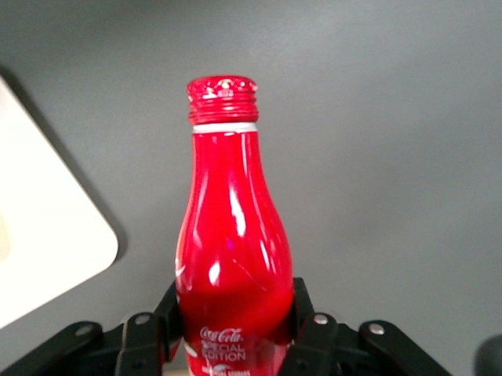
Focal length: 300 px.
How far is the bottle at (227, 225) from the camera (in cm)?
12.3
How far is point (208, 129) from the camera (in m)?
0.114
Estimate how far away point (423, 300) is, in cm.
42.8
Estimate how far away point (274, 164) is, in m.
0.369
